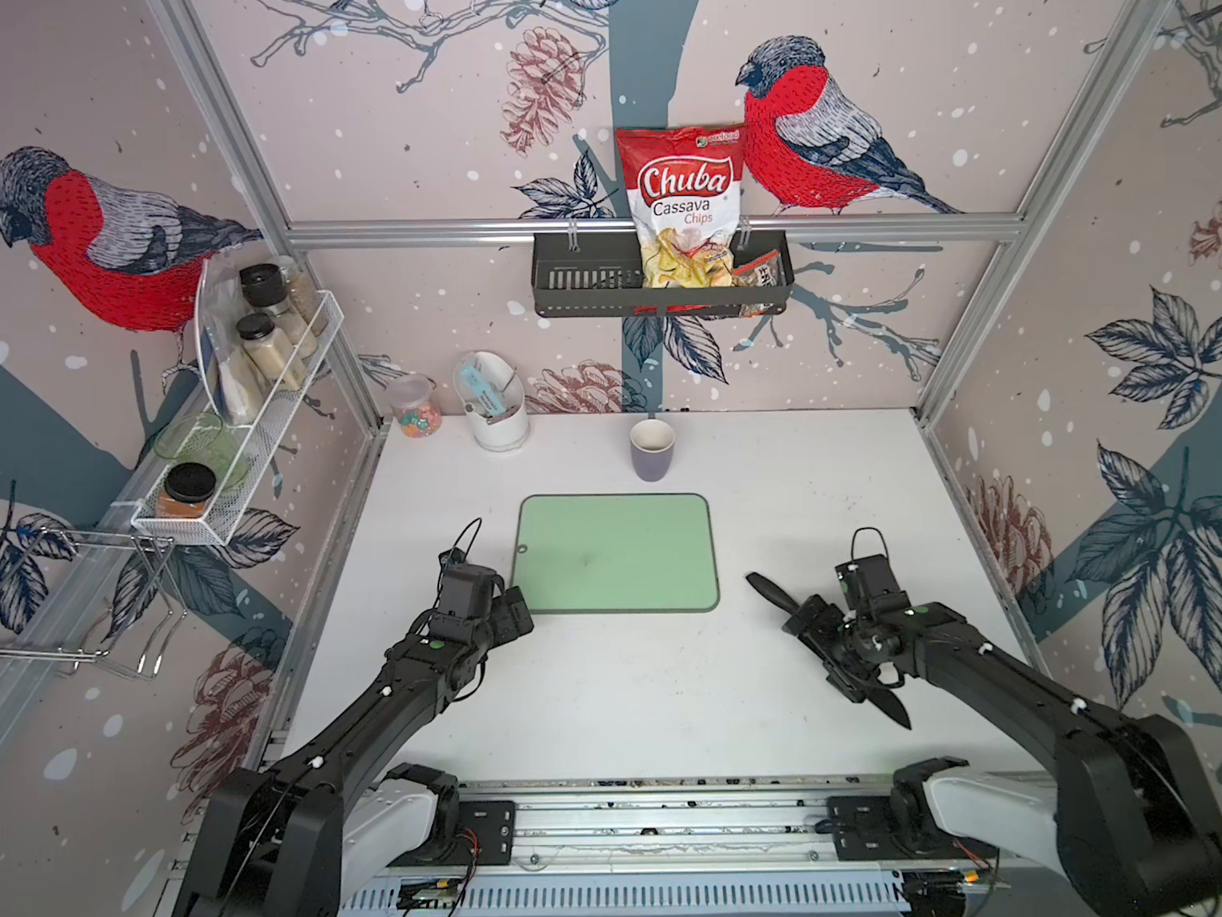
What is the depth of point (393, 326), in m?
1.120
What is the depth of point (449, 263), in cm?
102.6
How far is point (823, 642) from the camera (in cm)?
77.3
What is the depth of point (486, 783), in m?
0.807
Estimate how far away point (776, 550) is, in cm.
100.4
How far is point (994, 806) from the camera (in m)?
0.549
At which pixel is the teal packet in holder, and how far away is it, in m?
(489, 398), 1.060 m
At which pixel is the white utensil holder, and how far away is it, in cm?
(491, 389), 106.2 cm
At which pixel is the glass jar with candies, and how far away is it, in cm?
(416, 402), 114.1 cm
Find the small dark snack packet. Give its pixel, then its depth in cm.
(768, 270), 87.6 cm
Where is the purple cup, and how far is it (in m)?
(652, 439), 1.124 m
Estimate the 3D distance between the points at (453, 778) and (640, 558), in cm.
44.2
